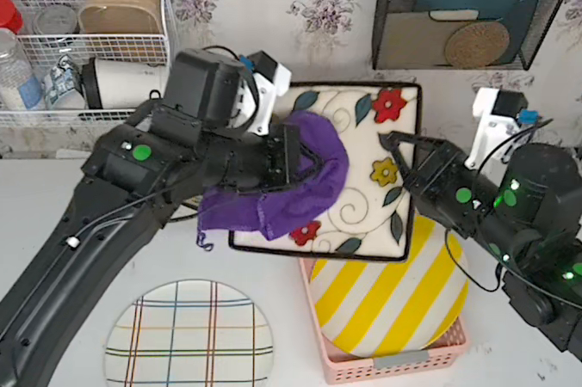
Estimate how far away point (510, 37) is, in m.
0.98
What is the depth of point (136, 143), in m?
0.52
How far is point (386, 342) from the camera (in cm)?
93.5
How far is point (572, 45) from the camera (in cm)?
110.1
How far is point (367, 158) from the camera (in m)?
0.72
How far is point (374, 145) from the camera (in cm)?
72.5
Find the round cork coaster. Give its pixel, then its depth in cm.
(473, 44), 98.7 cm
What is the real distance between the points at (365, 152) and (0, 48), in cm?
52.6
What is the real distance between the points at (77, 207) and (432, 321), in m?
0.60
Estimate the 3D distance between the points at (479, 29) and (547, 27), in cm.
10.2
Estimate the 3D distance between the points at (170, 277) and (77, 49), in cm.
38.8
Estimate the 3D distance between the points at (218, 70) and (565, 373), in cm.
72.0
